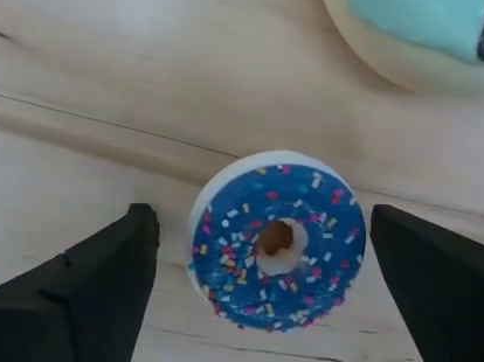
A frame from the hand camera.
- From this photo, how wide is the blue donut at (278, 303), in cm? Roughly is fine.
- 4cm
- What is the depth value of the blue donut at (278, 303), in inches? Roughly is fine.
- 3in
